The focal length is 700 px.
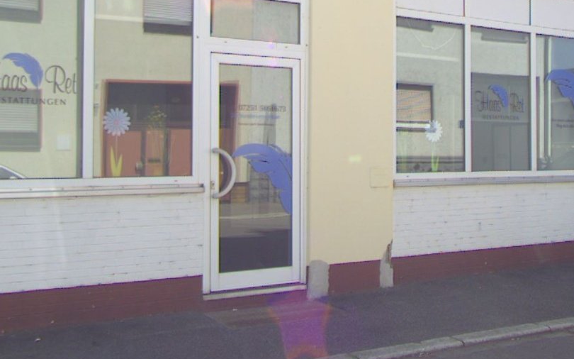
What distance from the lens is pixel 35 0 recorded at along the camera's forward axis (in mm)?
5566

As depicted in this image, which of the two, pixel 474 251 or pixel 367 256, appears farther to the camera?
pixel 474 251

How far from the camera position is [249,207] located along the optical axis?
1186 centimetres

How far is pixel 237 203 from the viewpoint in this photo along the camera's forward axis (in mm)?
11894

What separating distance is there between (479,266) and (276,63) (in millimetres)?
3377

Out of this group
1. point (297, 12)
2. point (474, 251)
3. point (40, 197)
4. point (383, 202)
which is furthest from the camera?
point (474, 251)

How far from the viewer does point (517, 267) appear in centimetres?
828

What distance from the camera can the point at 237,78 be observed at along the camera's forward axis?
1217cm

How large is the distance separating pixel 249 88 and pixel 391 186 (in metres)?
5.47

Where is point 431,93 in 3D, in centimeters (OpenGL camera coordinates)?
(217, 124, -1043)

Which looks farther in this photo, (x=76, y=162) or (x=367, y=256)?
(x=367, y=256)

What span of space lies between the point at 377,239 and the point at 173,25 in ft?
9.63

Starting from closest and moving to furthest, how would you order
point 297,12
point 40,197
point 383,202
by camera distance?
1. point 40,197
2. point 297,12
3. point 383,202

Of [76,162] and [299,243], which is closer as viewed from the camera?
[76,162]

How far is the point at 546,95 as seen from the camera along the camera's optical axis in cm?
877

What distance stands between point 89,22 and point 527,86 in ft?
17.3

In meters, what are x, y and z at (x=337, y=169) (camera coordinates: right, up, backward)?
(0.51, 0.09, -7.00)

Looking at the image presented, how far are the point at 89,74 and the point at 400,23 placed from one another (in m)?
3.47

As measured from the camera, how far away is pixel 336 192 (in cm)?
697

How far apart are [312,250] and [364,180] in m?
0.89

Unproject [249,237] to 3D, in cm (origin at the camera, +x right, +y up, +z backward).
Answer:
(-63, -92, -1182)

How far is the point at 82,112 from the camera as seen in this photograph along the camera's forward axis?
5.75 m

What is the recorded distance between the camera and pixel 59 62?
18.6 ft
